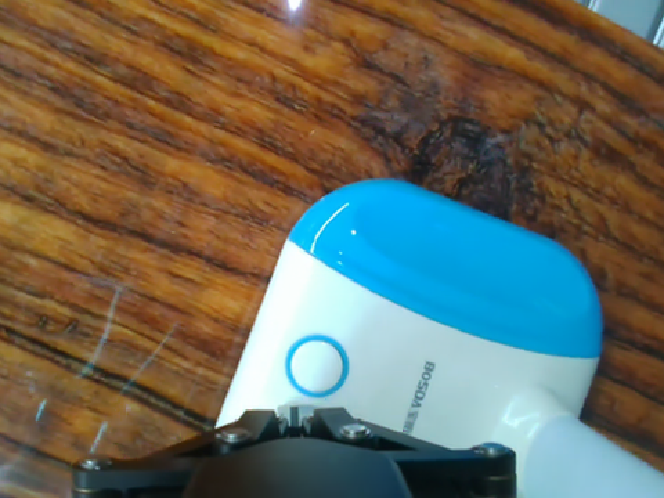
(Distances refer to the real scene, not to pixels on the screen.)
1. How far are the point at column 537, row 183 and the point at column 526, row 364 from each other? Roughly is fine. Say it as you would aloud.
Eighty-nine millimetres.
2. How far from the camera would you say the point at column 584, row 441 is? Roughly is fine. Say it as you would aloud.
Two hundred thirty-seven millimetres.
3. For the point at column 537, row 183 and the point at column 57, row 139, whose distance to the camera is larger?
The point at column 537, row 183.
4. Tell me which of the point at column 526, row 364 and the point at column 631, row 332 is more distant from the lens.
The point at column 631, row 332.
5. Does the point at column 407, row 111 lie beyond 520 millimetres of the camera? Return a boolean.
False
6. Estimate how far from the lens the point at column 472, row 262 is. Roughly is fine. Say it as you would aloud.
Two hundred seventy-five millimetres.
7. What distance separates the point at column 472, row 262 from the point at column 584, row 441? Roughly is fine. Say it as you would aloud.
Eighty-two millimetres.
